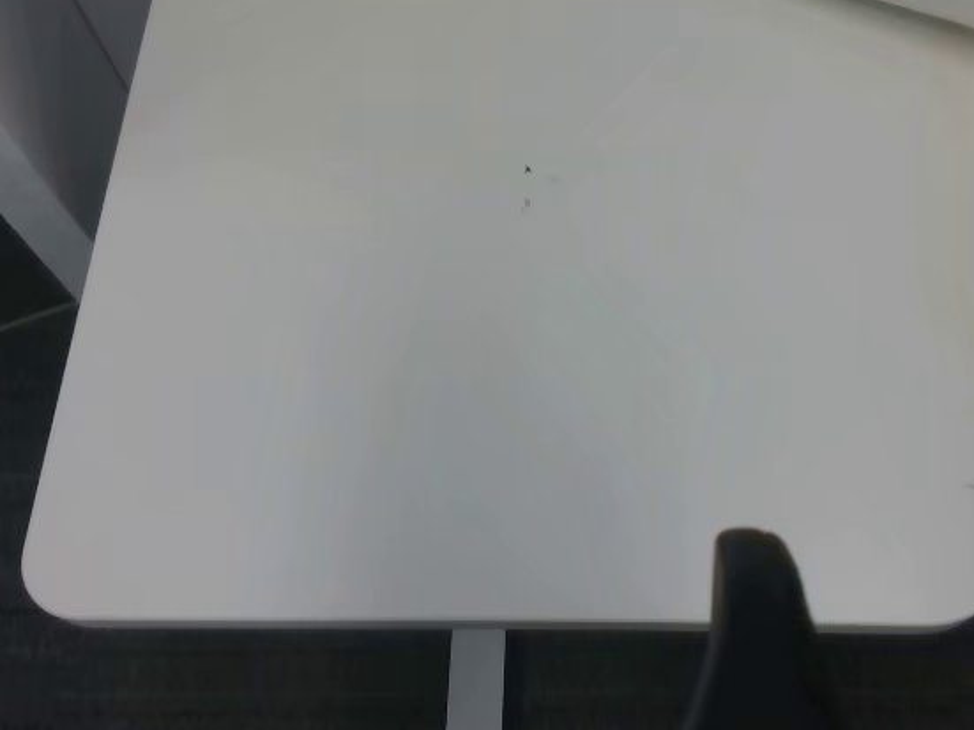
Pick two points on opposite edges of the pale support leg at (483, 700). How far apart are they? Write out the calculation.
Real size: about 6.8 cm
Endpoints: (447, 699), (503, 701)
Apparent size = sqrt((503 - 447)^2 + (701 - 699)^2) = 56 px
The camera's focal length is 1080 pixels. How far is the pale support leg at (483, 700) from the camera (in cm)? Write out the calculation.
Distance = focal length * real size / apparent size = 1080 * 6.8 / 56 = 131.1 cm
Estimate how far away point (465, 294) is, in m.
0.54
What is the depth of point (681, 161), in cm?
57.5
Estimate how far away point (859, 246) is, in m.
0.55
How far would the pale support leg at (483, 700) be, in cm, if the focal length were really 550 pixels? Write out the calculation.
Distance = focal length * real size / apparent size = 550 * 6.8 / 56 = 66.8 cm
